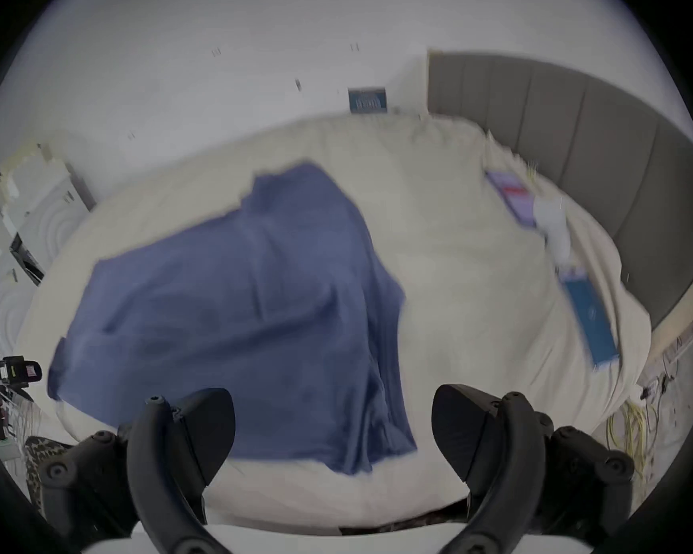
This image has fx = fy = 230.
Which has the larger depth value, pixel (166, 216) or pixel (425, 272)?
Answer:
Pixel (166, 216).
Pixel (477, 178) and pixel (452, 267): which one is nearer to the camera?
Answer:
Pixel (452, 267).
depth from camera for pixel (389, 452)
Answer:
Approximately 14.8 centimeters.
If I'm looking through this camera, how far away is pixel (440, 333)?
Answer:
Approximately 21.3 centimeters.
Using depth, how far is pixel (166, 216) from pixel (477, 178)?
Answer:
Approximately 68.1 centimeters.
